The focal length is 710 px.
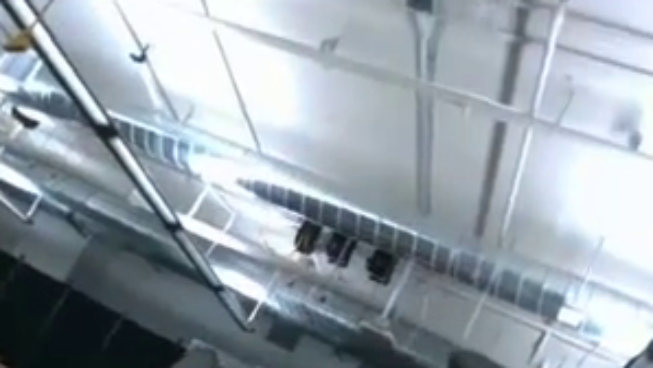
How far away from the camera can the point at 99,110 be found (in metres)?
3.791

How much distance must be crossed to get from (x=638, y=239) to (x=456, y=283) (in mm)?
1331

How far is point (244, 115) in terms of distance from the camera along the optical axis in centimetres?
396.1

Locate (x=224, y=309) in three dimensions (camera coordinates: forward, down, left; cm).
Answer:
(506.7, 91.5, 74.6)

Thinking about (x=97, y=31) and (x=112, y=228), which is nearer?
(x=97, y=31)

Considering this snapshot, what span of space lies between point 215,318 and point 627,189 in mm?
3001

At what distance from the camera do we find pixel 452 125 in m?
3.244

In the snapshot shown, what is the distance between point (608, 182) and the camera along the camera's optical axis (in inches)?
120.69

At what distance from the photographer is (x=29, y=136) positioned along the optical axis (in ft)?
15.871

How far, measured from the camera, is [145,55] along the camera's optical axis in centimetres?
384.2

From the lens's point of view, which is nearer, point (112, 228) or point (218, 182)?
point (218, 182)

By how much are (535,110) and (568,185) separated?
1.601ft

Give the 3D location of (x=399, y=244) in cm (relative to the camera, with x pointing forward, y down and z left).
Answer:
(417.6, 35.7, -42.1)

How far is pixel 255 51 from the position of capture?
11.269ft

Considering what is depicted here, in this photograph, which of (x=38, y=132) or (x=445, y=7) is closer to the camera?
(x=445, y=7)

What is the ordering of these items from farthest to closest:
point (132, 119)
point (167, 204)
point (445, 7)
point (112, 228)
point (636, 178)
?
point (112, 228) → point (167, 204) → point (132, 119) → point (636, 178) → point (445, 7)

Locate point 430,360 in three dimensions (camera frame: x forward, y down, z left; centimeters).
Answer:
(464.5, 116.8, -68.2)

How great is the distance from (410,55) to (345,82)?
0.438m

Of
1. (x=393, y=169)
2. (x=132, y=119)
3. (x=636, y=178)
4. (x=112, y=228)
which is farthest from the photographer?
(x=112, y=228)

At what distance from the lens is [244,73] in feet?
11.905

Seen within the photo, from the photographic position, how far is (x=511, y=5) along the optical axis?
253.3 cm

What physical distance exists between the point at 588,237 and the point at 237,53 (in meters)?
1.899

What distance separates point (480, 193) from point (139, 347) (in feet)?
7.470
